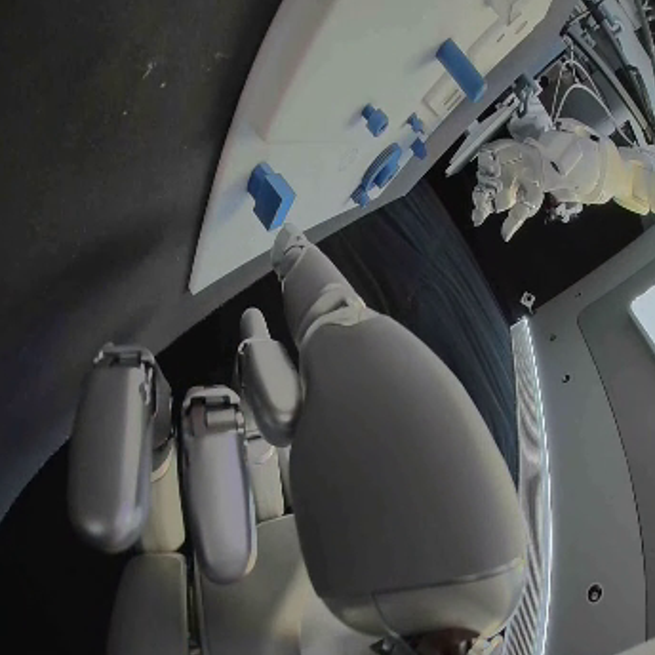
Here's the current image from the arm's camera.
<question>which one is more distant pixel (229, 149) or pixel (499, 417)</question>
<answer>pixel (499, 417)</answer>
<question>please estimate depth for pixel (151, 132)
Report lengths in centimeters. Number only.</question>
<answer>7.2</answer>
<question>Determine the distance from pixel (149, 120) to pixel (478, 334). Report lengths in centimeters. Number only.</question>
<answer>209.9</answer>
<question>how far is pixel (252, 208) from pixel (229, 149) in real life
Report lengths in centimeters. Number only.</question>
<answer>5.6</answer>
